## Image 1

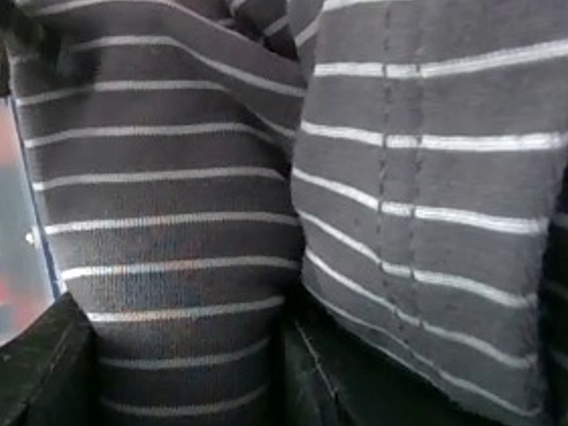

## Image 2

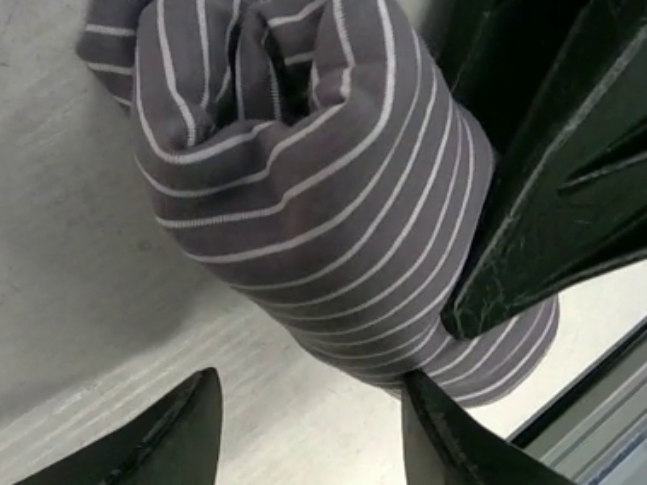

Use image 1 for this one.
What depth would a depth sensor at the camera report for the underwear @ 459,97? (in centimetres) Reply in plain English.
Judging by eye, the underwear @ 459,97 is 7.3 centimeters from the camera.
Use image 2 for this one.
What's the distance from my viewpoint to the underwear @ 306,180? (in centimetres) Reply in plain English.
Seen from the camera, the underwear @ 306,180 lies at a depth of 11.1 centimeters.
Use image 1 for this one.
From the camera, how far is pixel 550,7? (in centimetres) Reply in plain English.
The z-distance from the camera to pixel 550,7 is 6.4 centimeters.
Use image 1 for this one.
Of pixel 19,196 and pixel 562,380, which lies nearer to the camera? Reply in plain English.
The nearer to the camera, of pixel 19,196 and pixel 562,380, is pixel 562,380.
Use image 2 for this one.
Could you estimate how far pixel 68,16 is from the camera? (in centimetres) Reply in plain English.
The distance between the lens and pixel 68,16 is 12.5 centimeters.
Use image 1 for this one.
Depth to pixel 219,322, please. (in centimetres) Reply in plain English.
Seen from the camera, pixel 219,322 lies at a depth of 11.2 centimeters.
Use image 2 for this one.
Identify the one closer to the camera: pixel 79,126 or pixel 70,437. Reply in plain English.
Between pixel 79,126 and pixel 70,437, the one that comes first in depth is pixel 79,126.
